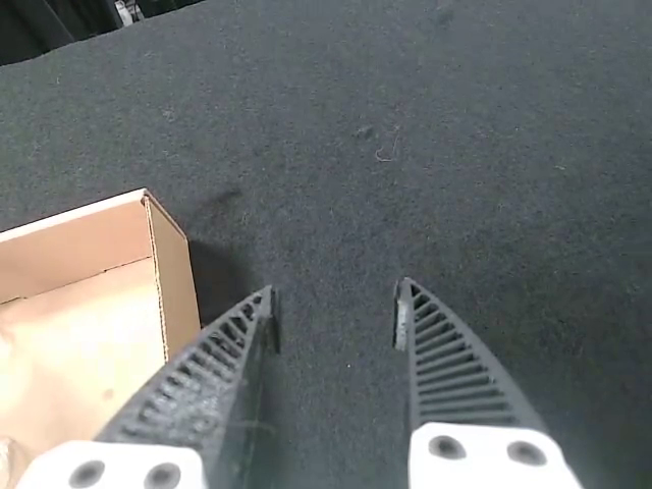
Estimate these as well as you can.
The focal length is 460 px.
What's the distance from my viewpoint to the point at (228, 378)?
The depth is 9.7 cm.
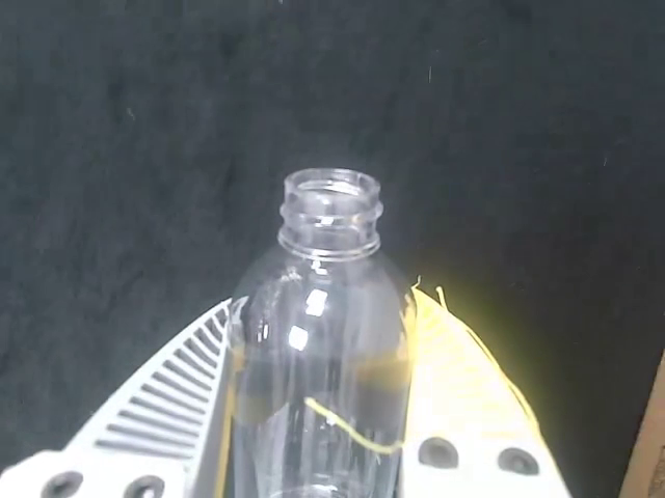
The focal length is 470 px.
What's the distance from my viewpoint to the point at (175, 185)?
The depth is 19.6 cm.
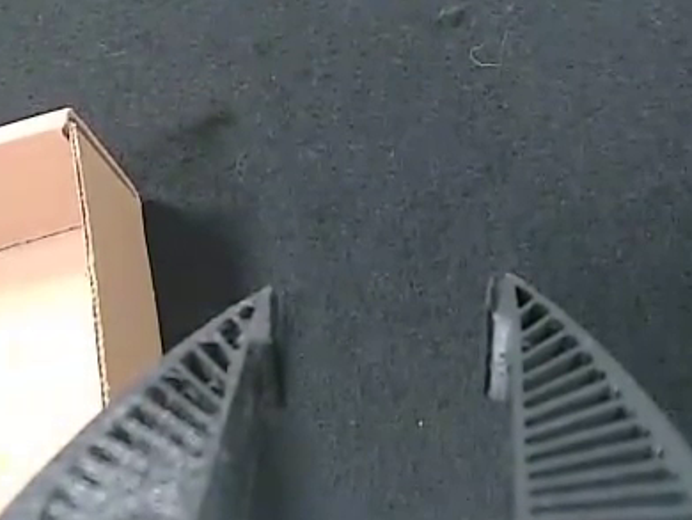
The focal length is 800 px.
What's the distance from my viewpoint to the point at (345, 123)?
The depth is 26.0 cm.
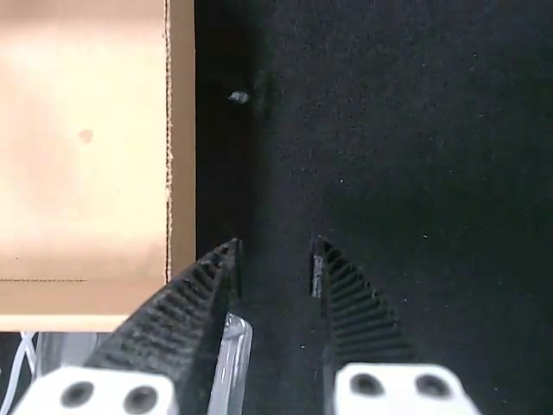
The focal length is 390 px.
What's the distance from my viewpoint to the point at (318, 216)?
The depth is 17.9 cm.
